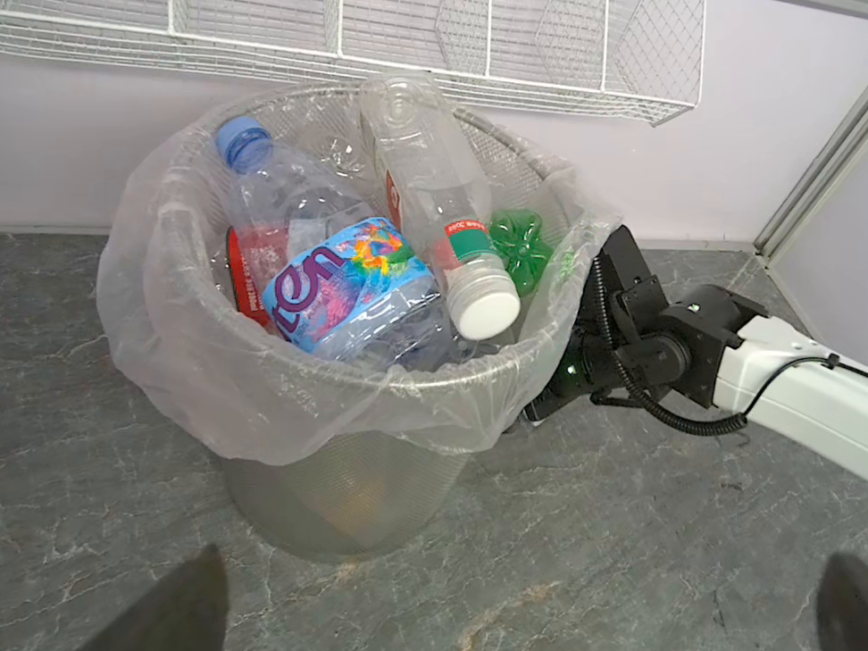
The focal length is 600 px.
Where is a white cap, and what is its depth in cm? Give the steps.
Pixel: (480, 286)
Edges: (464, 264), (498, 334)
Size in the image = √((498 − 464)² + (334 − 264)²) = 78 px
Real size ≈ 4.2 cm
Distance = focal length × real size ÷ size in the image = 600 × 4.2 ÷ 78 = 32.3 cm
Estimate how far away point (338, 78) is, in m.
0.461
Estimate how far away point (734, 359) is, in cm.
42.4
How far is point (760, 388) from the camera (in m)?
0.419
